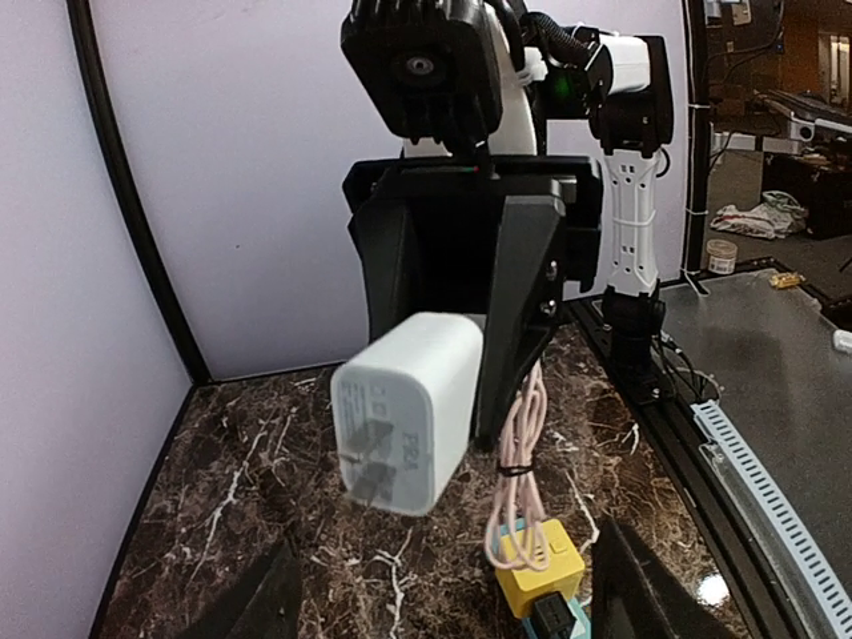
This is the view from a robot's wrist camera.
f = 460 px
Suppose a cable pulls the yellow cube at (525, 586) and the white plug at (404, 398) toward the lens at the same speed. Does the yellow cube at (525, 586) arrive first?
No
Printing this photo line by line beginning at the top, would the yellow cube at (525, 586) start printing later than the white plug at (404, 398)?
Yes
